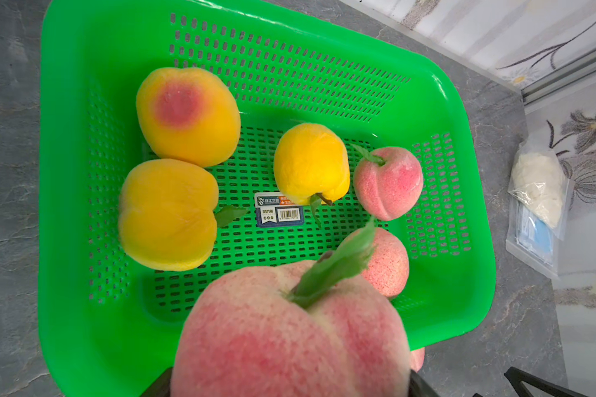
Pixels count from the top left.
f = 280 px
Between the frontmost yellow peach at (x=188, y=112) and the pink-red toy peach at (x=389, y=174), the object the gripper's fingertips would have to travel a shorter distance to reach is the frontmost yellow peach.
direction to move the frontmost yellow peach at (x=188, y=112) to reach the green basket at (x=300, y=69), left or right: right
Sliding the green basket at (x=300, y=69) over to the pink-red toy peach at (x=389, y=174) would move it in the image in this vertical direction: down.
